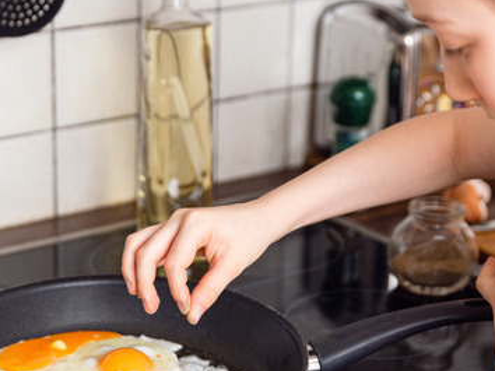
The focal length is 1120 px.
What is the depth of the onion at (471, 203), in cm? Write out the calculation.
Endpoints: (443, 194), (491, 194)
Actual size ~ 6.6 cm
Apparent size = 491 - 443 = 48 px
Depth = focal length * actual size / apparent size = 1120 * 6.6 / 48 = 154.0 cm
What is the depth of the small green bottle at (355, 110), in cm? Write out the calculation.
Endpoints: (350, 76), (354, 144)
Actual size ~ 9.9 cm
Apparent size = sqrt((354 - 350)**2 + (144 - 76)**2) = 68 px
Depth = focal length * actual size / apparent size = 1120 * 9.9 / 68 = 163.1 cm
